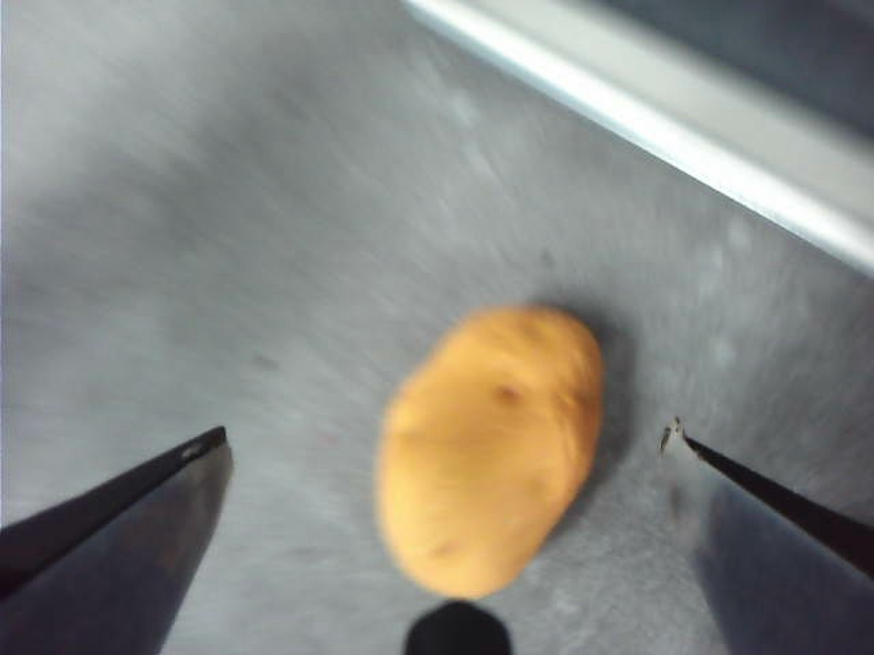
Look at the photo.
Question: Give me the depth of the potato @ [492, 442]. Reply in plain English.
Answer: I'd say 175 millimeters.

Question: is the potato @ [492, 442] more right than the gripper fingers
True or false?
Answer: true

